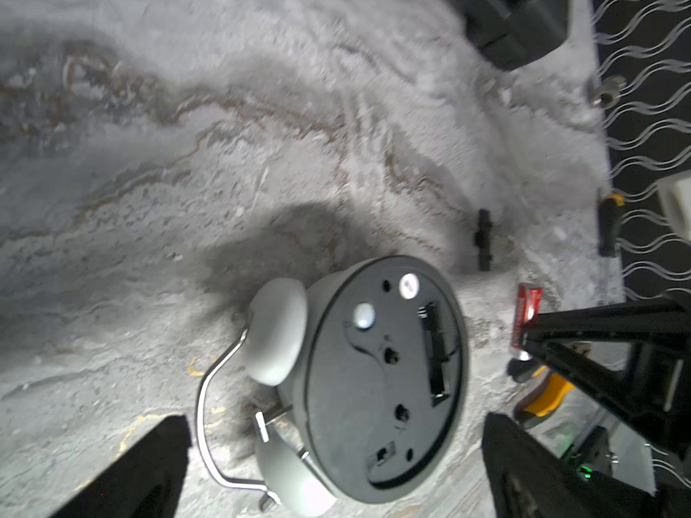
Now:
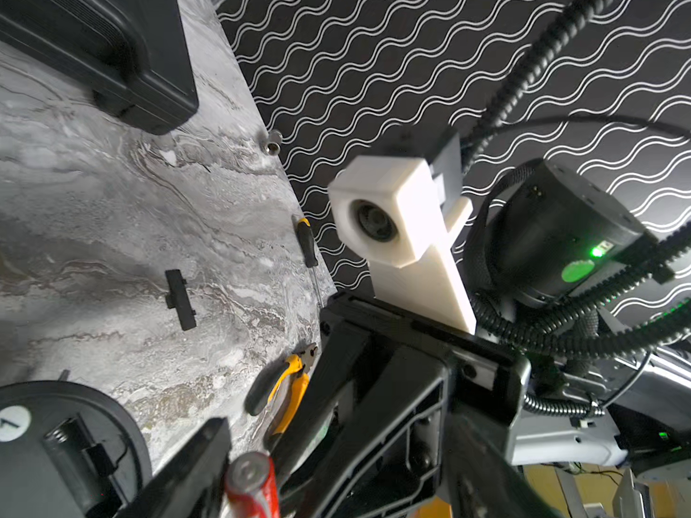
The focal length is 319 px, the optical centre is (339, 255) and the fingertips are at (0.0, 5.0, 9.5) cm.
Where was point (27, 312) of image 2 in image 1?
[398, 209]
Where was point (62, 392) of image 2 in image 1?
[435, 278]
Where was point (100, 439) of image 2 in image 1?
[444, 329]
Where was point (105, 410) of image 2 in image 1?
[453, 308]
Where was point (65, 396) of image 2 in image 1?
[435, 283]
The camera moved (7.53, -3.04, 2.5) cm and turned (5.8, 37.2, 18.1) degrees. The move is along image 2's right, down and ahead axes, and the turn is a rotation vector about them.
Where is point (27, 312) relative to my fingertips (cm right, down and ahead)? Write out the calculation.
Same point in image 1: (398, 209)
Lens distortion: small
Corrected for the turn = (398, 209) rotated by (-5.8, -37.2, -18.1) degrees = (168, 257)
Parallax in x = 168 − 27 = 141 px
Pixels from centre = 168 − 339 = -171 px
Depth = (focal length × move right − pixels from centre × move ahead) / parallax = (319 × 7.53 − (-171) × 2.5) / 141 = (2402.07 − (-427.5)) / 141 = 2829.57 / 141 = 20.1 cm
Right of the camera ≈ -19.7 cm
Down from the camera ≈ 3.4 cm
From the fingertips = (right, down, depth) − fingertips = (-19.7, 3.4, 20.1) − (0.0, 5.0, 9.5) = (-19.7, -1.6, 10.6) cm
Between the fingers? no
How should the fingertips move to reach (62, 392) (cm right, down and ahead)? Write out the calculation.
Same point in image 1: (435, 278)
Lens distortion: small
Corrected for the turn = (435, 278) rotated by (-5.8, -37.2, -18.1) degrees = (232, 314)
Parallax in x = 232 − 62 = 170 px
Pixels from centre = 232 − 339 = -107 px
Depth = (focal length × move right − pixels from centre × move ahead) / parallax = (319 × 7.53 − (-107) × 2.5) / 170 = (2402.07 − (-267.5)) / 170 = 2669.57 / 170 = 15.7 cm
Right of the camera ≈ -13.7 cm
Down from the camera ≈ 6.3 cm
From the fingertips = (right, down, depth) − fingertips = (-13.7, 6.3, 15.7) − (0.0, 5.0, 9.5) = (-13.7, 1.3, 6.2) cm
Between the fingers? no
